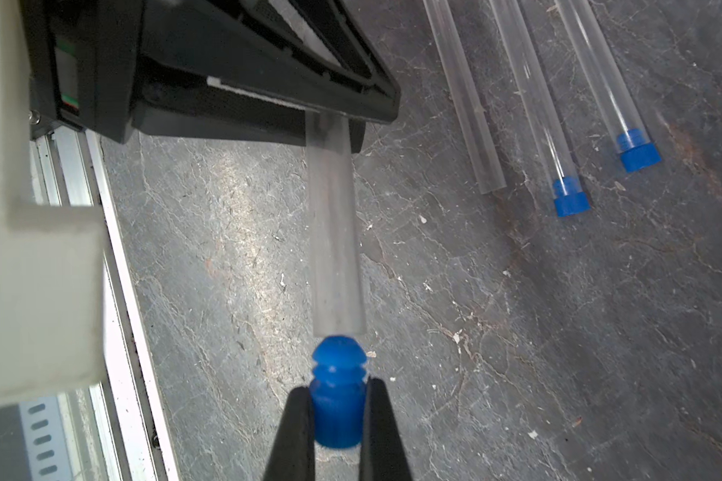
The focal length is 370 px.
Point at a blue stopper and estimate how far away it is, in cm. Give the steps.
Position in the image: (339, 373)
Endpoints: (309, 390), (365, 393)
Span in pixels = √((365 − 309)² + (393 − 390)²) = 56 px
True span ≈ 1.3 cm
Depth = focal length × true span / span in pixels = 370 × 1.3 / 56 = 8.6 cm
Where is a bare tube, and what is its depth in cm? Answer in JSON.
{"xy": [448, 42], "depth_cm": 23.9}
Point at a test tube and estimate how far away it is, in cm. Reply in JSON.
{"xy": [560, 171], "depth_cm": 21.5}
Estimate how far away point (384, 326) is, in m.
0.238
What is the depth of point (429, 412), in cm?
22.9
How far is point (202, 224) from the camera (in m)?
0.274
